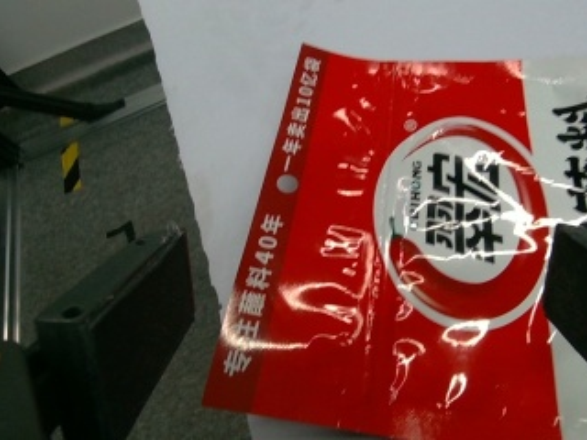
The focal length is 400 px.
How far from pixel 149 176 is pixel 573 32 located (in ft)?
3.439

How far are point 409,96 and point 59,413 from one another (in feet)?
0.541

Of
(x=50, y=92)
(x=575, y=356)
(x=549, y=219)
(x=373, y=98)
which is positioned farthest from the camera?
(x=50, y=92)

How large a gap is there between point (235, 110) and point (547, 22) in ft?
0.549

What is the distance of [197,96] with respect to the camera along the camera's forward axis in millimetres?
228

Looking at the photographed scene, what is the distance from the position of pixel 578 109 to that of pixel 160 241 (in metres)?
0.166

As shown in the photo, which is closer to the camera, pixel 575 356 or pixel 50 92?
pixel 575 356

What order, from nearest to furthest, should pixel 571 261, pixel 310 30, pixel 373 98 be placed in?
pixel 571 261 → pixel 373 98 → pixel 310 30

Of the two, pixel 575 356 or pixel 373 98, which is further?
pixel 373 98

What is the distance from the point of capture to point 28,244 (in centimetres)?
109.0

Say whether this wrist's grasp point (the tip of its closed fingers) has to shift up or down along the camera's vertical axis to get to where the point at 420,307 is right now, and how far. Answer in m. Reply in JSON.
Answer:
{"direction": "down", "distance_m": 0.022}

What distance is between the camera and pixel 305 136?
0.545ft

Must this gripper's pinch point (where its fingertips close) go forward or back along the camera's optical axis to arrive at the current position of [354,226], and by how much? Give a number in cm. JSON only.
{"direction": "forward", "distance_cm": 3.5}

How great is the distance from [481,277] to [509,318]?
0.61 inches

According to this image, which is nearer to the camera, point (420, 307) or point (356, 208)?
point (420, 307)

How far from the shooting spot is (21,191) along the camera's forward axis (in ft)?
3.933

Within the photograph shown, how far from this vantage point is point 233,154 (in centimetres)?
19.8

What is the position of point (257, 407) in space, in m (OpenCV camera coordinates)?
(-0.010, 0.056, 0.120)

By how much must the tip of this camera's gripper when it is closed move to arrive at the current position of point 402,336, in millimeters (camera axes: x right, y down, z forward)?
(16, 30, 15)

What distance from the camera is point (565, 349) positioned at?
0.116m

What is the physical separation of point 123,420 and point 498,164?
147mm

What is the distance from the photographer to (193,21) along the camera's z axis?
268 mm

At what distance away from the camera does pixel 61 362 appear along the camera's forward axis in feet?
0.210

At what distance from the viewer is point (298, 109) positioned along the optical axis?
6.81 inches

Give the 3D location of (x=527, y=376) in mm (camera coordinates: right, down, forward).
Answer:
(71, 48, 115)

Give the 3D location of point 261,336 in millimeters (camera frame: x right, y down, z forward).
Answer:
(-10, 37, 129)

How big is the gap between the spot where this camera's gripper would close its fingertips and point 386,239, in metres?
0.035
